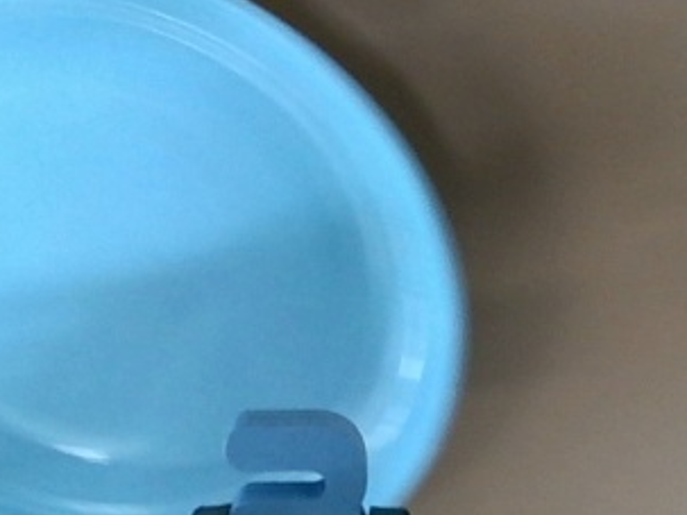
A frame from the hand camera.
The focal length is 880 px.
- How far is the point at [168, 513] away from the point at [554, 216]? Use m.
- The direct distance between the point at [168, 513] and the point at [554, 216] works out to 0.142 meters.
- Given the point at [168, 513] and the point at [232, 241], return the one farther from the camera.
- Looking at the point at [168, 513] and the point at [232, 241], the one further back is the point at [168, 513].
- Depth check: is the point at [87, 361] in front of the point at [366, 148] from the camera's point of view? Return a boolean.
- false
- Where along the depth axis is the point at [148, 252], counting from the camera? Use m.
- The point at [148, 252] lies at roughly 0.228 meters from the camera.
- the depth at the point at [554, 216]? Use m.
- From where the picture was taken, the point at [554, 216] is about 0.227 meters away.
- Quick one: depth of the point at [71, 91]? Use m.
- From the viewpoint of this photo, the point at [71, 91] is 0.208 meters away.
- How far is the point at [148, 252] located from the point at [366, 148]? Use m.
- The point at [366, 148] lies at a distance from the point at [148, 252] of about 0.067 meters.
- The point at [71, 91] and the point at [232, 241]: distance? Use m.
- A string stretched from the point at [71, 91] to the point at [232, 241] would measure 0.054 meters.
